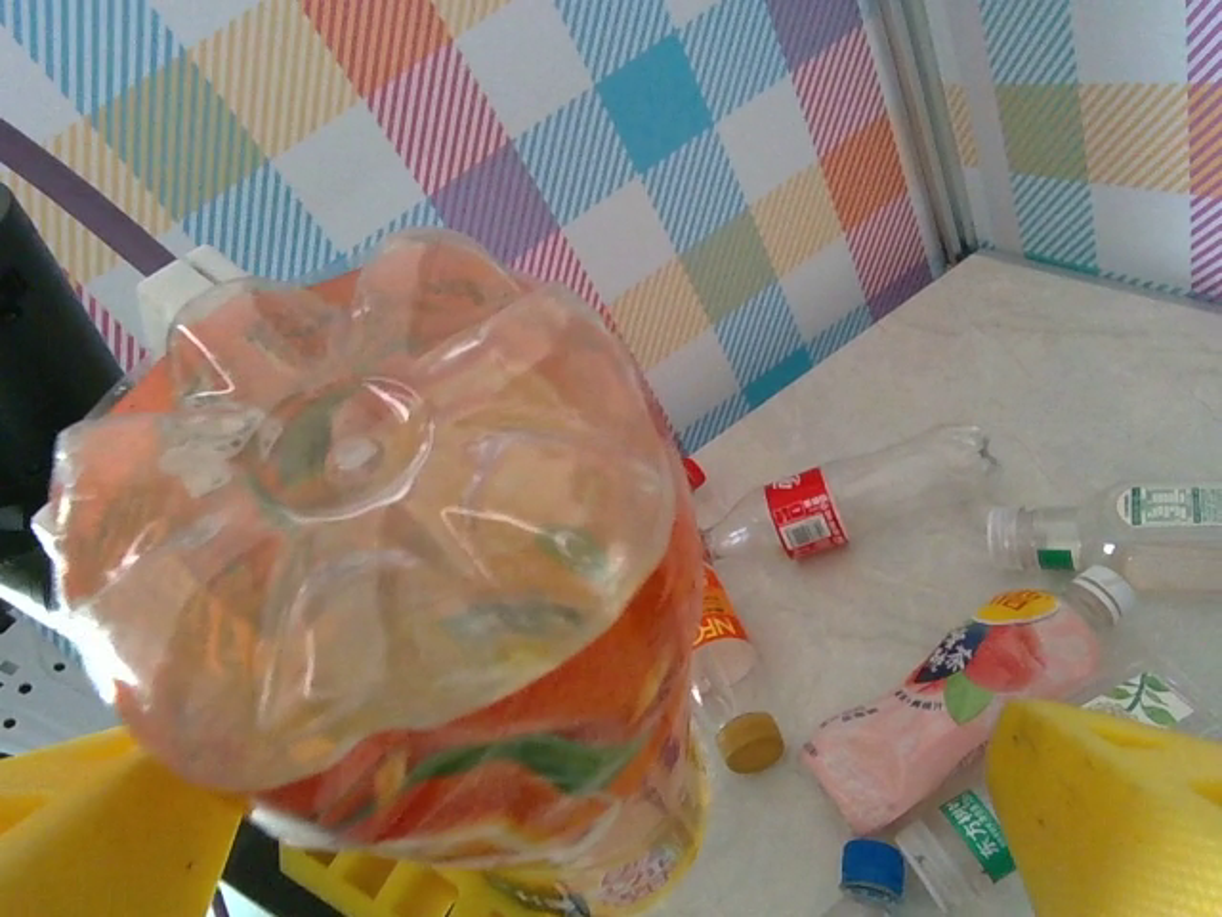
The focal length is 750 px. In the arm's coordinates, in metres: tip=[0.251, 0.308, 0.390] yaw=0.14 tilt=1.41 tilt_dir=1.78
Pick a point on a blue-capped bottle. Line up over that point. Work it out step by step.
Blue-capped bottle: at (871, 864)
Spot straight below the gripper: below the picture
Error right in the picture ≈ -0.013 m
Error up in the picture ≈ 0.132 m
Picture right, in the arm's axes = (cos(yaw), sin(yaw)) = (cos(0.14), sin(0.14)) = (0.990, 0.140)
Picture up, in the arm's axes = (-sin(yaw), cos(yaw)) = (-0.140, 0.990)
Move = error right * picture right + error up * picture up = -0.013 * (0.990, 0.140) + 0.132 * (-0.140, 0.990) = (-0.031, 0.129) m
Target = tip + move = (0.251, 0.308) + (-0.031, 0.129) = (0.220, 0.437) m
Length of the move = sqrt((-0.031)^2 + 0.129^2) = 0.133 m
Lined up before the move (within 0.02 m)? 0.133 >= 0.02, so no
